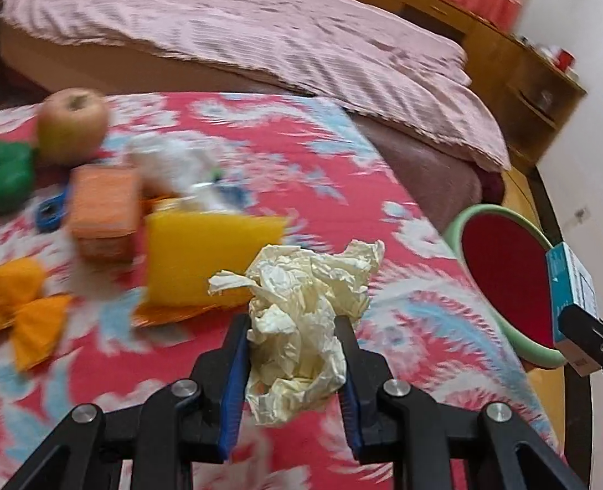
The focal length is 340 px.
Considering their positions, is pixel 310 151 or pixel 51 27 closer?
pixel 310 151

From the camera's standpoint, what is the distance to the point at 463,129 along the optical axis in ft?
2.155

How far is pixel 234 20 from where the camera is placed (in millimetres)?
765

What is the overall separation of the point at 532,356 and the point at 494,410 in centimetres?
30.2

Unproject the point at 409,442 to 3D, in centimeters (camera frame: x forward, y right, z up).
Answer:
(5.8, 2.2, -4.0)

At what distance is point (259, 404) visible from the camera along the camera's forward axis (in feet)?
0.316

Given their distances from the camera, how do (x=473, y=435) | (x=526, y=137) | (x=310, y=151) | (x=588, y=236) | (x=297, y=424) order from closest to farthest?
(x=473, y=435) < (x=297, y=424) < (x=310, y=151) < (x=588, y=236) < (x=526, y=137)

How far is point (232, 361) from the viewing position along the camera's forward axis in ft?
0.285

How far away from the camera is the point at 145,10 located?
0.754 metres

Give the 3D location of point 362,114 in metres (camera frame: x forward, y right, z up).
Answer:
(0.680, 0.130, 0.277)

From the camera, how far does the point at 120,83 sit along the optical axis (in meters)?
0.782

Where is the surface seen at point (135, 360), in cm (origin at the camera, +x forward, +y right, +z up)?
(17.3, -9.6, -6.8)

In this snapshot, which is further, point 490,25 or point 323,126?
point 490,25

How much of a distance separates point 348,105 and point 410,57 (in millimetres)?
568

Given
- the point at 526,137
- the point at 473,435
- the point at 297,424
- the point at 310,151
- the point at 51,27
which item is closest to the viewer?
the point at 473,435

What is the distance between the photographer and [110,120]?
24.0 centimetres

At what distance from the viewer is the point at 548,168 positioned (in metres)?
1.777

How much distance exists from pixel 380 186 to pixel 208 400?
1.032 feet

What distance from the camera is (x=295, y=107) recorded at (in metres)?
0.415

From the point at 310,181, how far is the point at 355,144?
10.8 cm

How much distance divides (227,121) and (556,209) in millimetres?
1956

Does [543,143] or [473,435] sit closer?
[473,435]

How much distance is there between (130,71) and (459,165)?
863 millimetres
